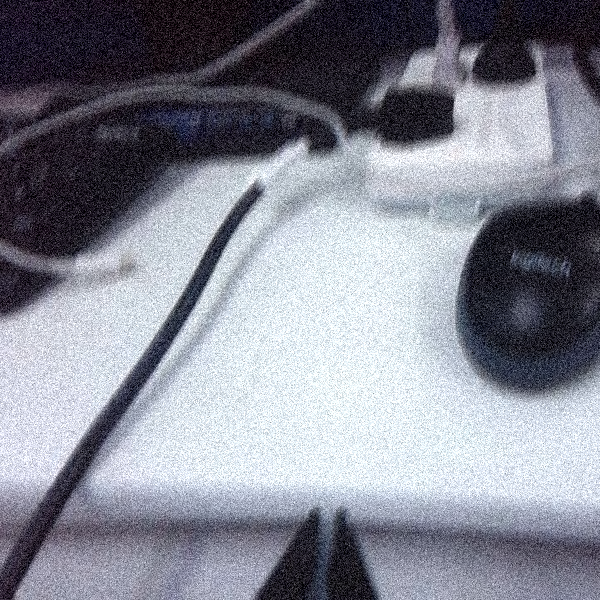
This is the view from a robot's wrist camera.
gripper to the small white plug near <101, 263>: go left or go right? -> Left
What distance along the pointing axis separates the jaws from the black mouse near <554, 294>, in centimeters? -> About 9.9 cm
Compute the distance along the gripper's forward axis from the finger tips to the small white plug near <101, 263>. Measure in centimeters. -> About 17.0 cm
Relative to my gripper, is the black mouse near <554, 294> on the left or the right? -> Right
